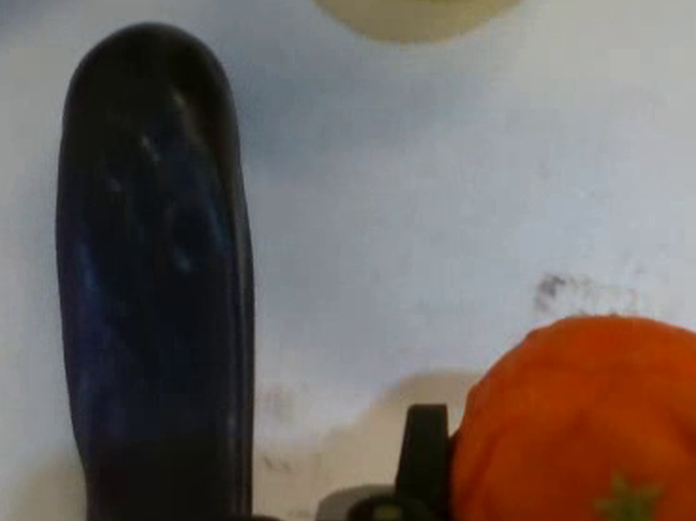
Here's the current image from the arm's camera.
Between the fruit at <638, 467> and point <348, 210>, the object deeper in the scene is point <348, 210>.
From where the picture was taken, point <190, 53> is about 0.24 m away.
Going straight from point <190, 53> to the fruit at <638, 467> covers 0.14 m.
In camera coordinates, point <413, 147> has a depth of 0.28 m.
